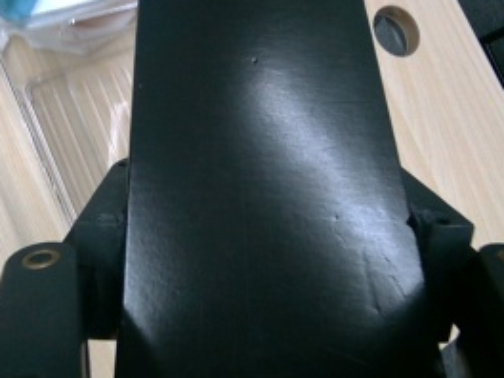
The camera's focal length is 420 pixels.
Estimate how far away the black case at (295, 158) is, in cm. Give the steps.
Real size ≈ 5.0 cm
Edge pixels: (130, 158), (398, 158)
Size in the image = 398 − 130 = 268 px
Depth = focal length × real size ÷ size in the image = 420 × 5.0 ÷ 268 = 7.8 cm
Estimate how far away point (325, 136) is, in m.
0.079
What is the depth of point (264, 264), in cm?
7.0
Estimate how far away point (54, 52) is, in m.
0.287
